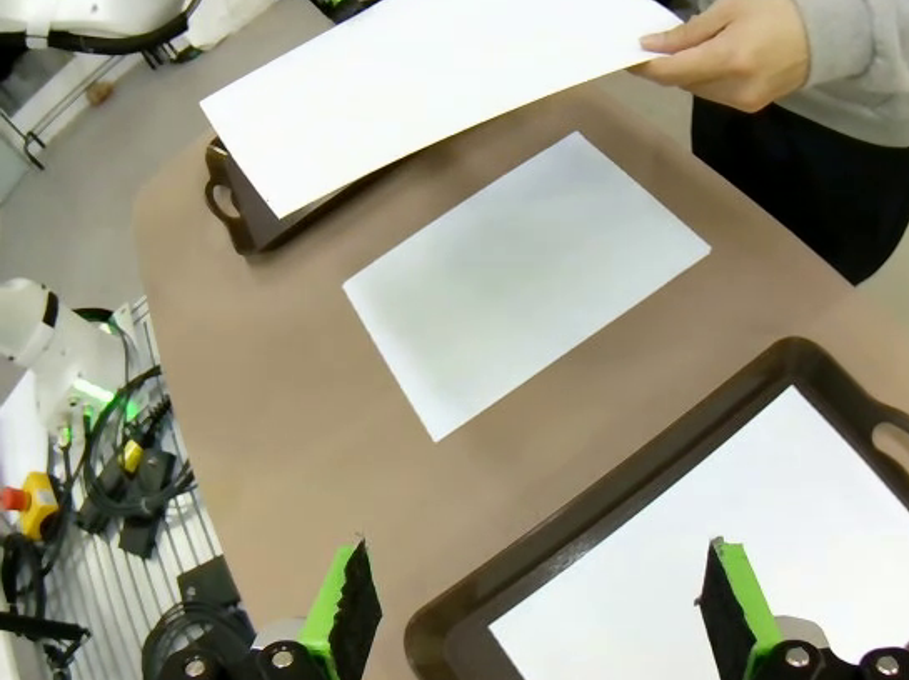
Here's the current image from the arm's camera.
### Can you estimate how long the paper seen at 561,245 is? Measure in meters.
~0.295 meters.

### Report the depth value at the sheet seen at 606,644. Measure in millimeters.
~396 millimeters.

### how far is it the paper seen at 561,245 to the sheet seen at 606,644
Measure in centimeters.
~35.0 centimeters.

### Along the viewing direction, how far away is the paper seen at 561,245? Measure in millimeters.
~553 millimeters.

